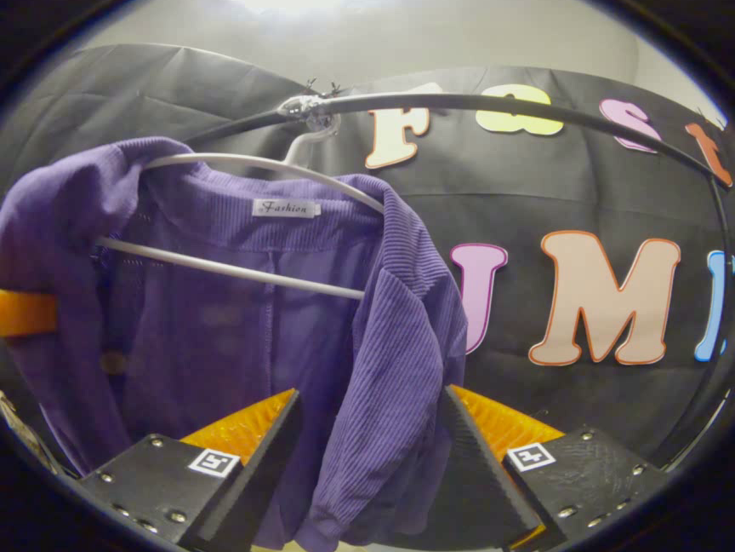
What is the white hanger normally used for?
Hanging up clothes
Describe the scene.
A purple corduroy jacket hangs on a white hanger from a curved-looking black rail. Behind it is a black sheet decorated with large colourful letters. The two jaws of a black and orange gripper reach in from the bottom.
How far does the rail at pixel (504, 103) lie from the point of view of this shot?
156 millimeters
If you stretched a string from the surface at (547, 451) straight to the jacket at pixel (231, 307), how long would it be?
199 millimeters
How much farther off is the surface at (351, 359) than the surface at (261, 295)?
31 millimeters
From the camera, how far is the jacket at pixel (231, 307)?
174 millimeters
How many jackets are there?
There is one jacket.
